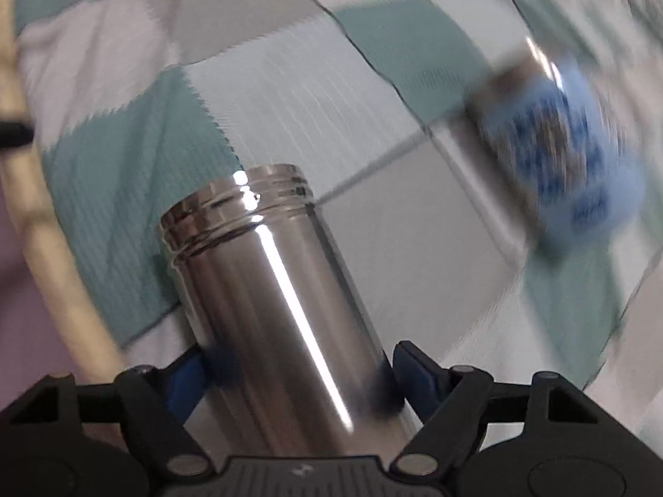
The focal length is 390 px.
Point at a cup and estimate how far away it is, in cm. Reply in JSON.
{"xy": [272, 299], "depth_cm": 10.7}
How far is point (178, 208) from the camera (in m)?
0.11
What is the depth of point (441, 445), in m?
0.06
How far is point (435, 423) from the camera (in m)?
0.07
